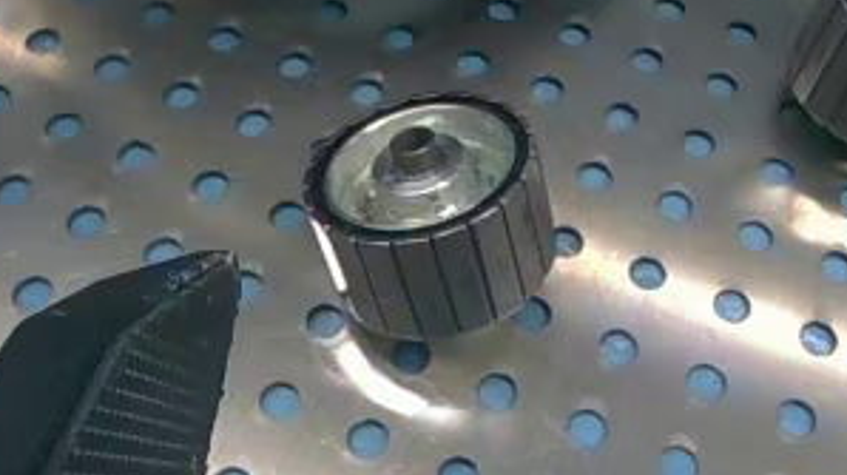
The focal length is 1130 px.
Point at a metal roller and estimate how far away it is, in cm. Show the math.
Position in the image: (430, 214)
Edge pixels: (399, 106), (468, 329)
Size in the image = √((468 - 399)² + (329 - 106)²) = 233 px
Real size ≈ 4.2 cm
Depth = focal length · real size / size in the image = 1130 · 4.2 / 233 = 20.4 cm
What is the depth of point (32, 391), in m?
0.073
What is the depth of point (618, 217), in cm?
22.6
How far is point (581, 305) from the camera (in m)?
0.213
